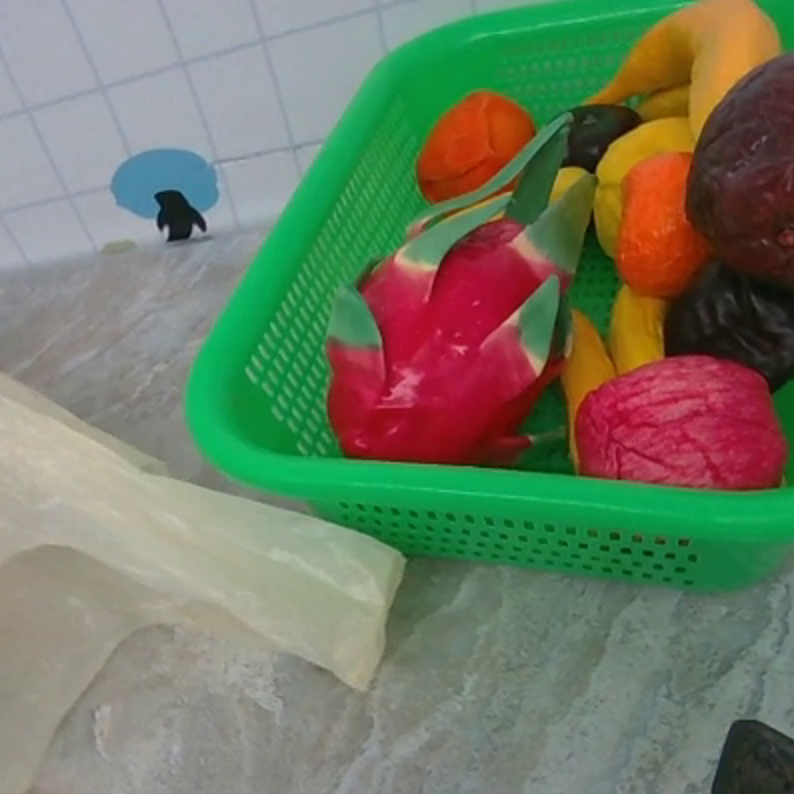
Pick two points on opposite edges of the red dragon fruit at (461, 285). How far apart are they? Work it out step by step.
True size ≈ 8.1 cm
Endpoints: (366, 270), (564, 303)
Size in the image = √((564 - 366)² + (303 - 270)²) = 201 px
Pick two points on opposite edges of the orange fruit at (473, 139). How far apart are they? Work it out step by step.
True size ≈ 7.1 cm
Endpoints: (422, 191), (512, 101)
Size in the image = √((512 - 422)² + (191 - 101)²) = 127 px
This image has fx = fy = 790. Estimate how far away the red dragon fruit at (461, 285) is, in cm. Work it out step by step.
Depth = focal length × true size / size in the image = 790 × 8.1 / 201 = 31.8 cm
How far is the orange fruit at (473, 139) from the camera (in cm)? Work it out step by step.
Depth = focal length × true size / size in the image = 790 × 7.1 / 127 = 44.2 cm
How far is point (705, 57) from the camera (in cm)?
34.5
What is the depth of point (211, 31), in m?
0.519
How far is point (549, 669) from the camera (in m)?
0.304
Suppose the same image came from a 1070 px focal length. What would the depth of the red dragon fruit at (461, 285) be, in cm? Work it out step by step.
Depth = focal length × true size / size in the image = 1070 × 8.1 / 201 = 43.1 cm
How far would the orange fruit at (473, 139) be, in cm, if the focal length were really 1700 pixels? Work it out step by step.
Depth = focal length × true size / size in the image = 1700 × 7.1 / 127 = 95.0 cm
